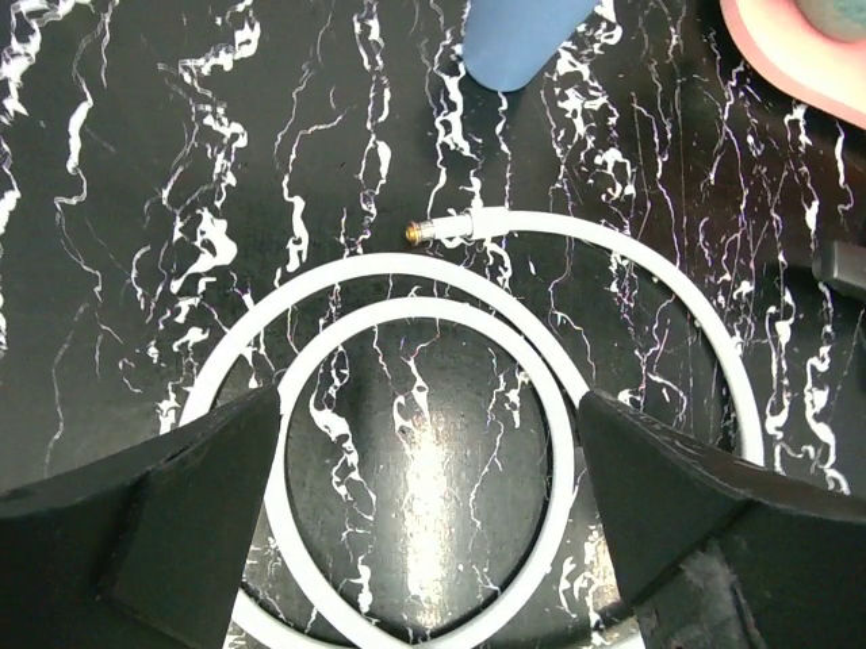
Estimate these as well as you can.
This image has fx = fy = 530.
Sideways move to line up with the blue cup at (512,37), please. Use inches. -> 2.0 in to the right
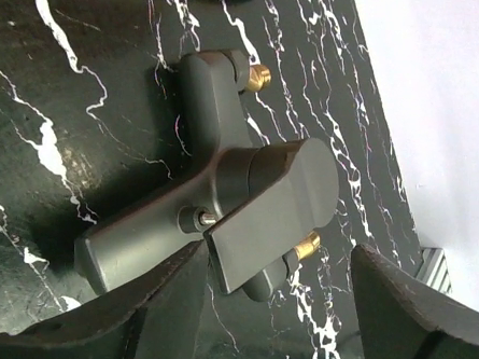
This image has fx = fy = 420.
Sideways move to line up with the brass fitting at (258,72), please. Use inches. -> 0.7 in to the left
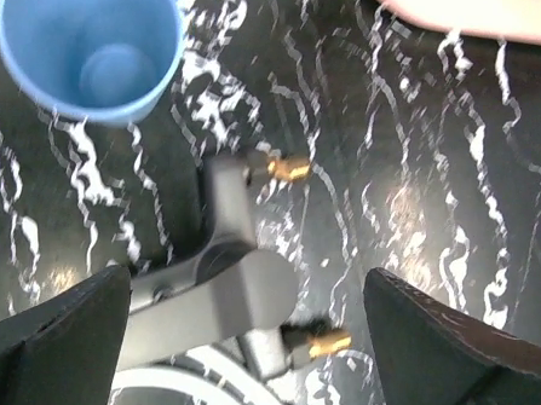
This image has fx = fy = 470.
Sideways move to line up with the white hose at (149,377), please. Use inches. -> 3.0 in to the left
